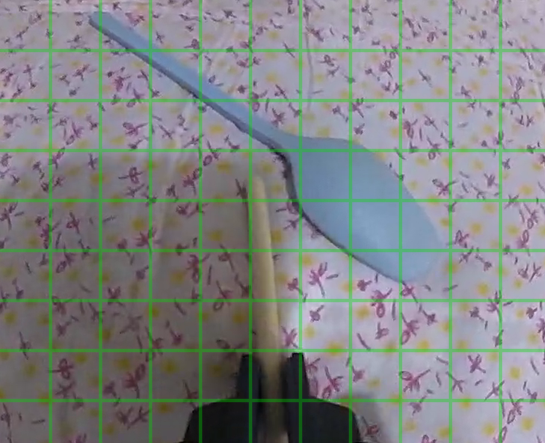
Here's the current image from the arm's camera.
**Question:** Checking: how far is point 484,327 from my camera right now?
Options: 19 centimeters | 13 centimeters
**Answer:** 13 centimeters

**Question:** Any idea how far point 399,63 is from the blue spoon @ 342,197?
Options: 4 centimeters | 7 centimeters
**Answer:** 7 centimeters

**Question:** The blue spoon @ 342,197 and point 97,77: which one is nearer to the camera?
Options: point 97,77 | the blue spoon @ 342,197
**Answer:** the blue spoon @ 342,197

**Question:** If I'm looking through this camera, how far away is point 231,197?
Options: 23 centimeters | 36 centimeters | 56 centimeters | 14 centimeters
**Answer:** 14 centimeters

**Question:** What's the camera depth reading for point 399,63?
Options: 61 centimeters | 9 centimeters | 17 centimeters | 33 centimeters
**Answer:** 17 centimeters

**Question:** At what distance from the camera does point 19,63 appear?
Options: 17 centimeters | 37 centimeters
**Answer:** 17 centimeters

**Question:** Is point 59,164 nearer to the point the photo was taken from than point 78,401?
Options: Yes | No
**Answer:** No

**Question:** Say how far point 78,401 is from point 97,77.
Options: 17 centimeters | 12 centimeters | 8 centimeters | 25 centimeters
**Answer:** 12 centimeters

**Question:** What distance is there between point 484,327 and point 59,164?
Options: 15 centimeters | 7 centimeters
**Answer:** 15 centimeters

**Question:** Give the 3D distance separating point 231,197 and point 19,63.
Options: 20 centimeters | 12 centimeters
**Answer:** 12 centimeters

